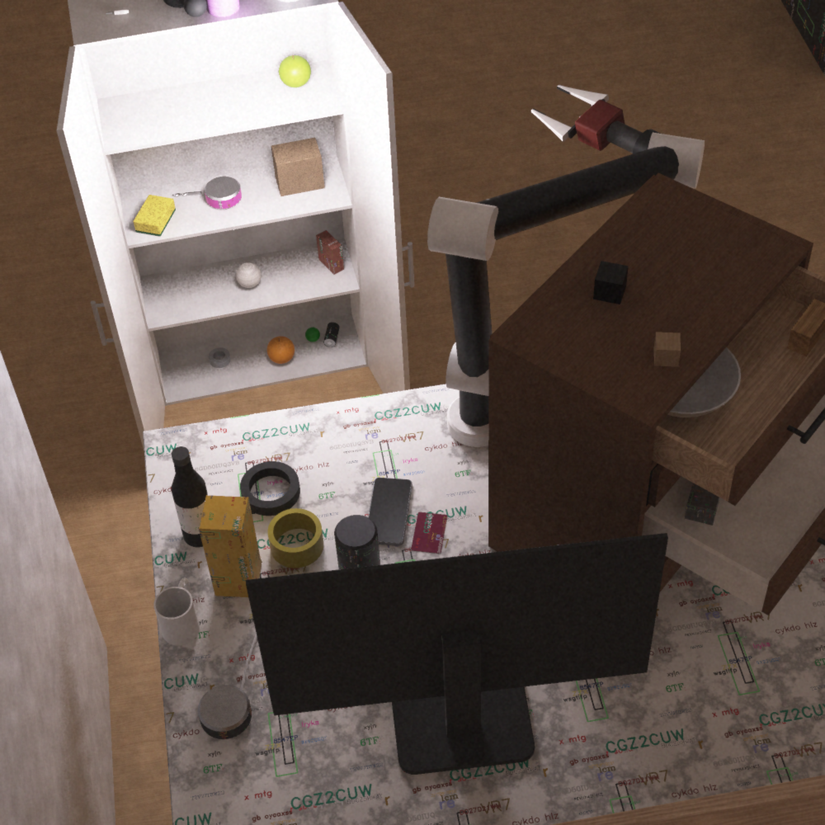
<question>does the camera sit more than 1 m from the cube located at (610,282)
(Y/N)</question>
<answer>Y</answer>
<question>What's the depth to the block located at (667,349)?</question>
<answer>2.20 m</answer>
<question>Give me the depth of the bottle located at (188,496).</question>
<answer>2.59 m</answer>
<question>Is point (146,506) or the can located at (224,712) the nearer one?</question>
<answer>the can located at (224,712)</answer>
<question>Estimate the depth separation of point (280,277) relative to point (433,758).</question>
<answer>1.38 m</answer>
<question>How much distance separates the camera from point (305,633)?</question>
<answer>2.20 m</answer>
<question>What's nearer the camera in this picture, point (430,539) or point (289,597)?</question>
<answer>point (289,597)</answer>
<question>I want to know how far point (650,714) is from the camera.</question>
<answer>2.45 m</answer>
